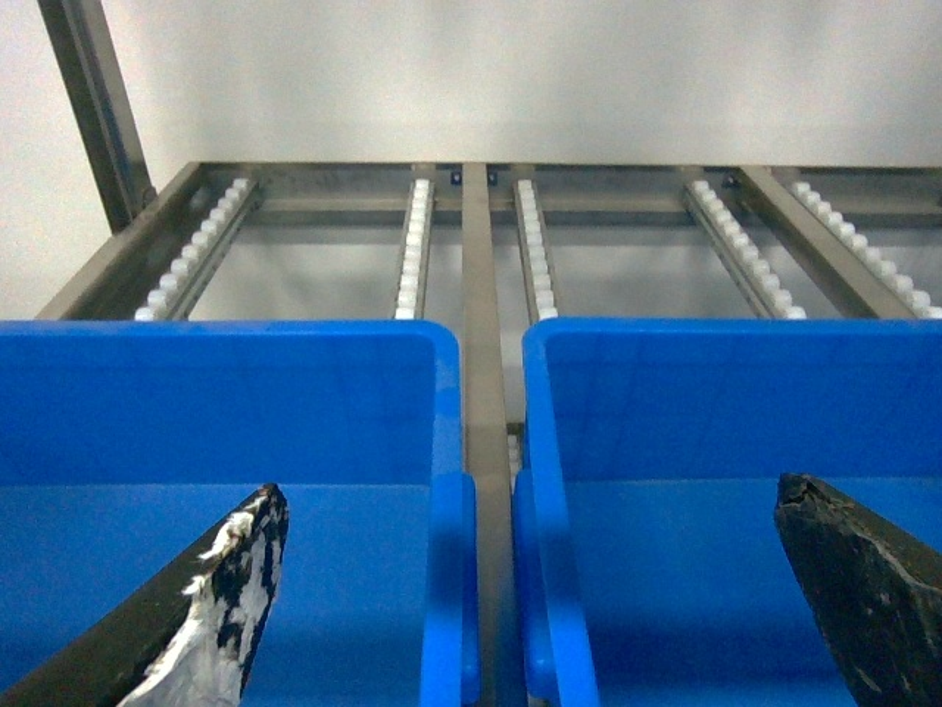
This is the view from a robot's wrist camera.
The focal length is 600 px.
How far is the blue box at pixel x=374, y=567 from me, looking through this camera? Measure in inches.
16.8

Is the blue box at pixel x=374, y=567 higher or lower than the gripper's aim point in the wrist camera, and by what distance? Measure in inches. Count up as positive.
-10.6

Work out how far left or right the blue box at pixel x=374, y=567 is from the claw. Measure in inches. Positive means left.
+3.4

